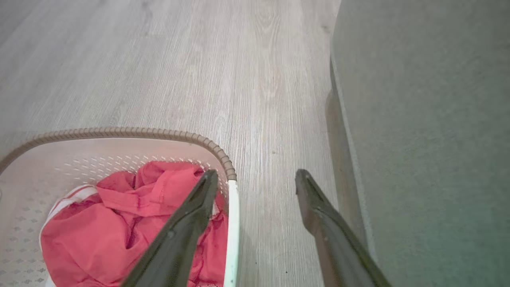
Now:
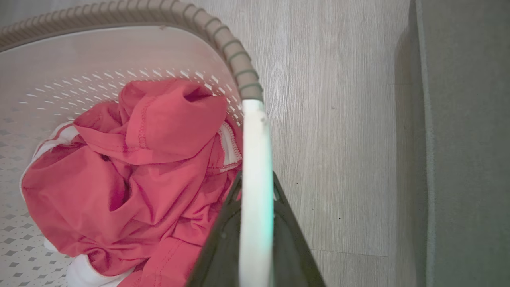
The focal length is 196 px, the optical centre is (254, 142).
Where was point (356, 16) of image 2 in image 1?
[290, 78]
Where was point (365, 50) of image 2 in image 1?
[299, 103]
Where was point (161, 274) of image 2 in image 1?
out of view
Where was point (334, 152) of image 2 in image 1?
[277, 196]
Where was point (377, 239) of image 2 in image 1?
out of view
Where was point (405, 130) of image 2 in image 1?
[340, 172]
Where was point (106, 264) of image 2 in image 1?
out of view
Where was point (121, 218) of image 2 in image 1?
moved
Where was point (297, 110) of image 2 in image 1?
[239, 155]
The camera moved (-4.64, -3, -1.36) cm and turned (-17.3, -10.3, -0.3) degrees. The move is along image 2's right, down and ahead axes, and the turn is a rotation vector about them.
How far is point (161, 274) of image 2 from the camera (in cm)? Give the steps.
In image 1: out of view, so can't triangulate
Depth by eye ≈ 15.9 cm
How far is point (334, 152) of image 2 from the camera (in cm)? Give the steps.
In image 1: (277, 196)
Lens distortion: small
Without the rotation = (277, 196) rotated by (17.3, 10.3, 0.3) degrees = (312, 136)
Shift in x = 312 - 334 = -22 px
Pixels from centre = 312 - 254 = 58 px
Depth = (focal length · move right - pixels from centre · move ahead) / shift = (196 · (-4.64) - 58 · (-1.36)) / (-22) = (-909.44 - (-78.88)) / (-22) = -830.56 / (-22) = 37.8 cm
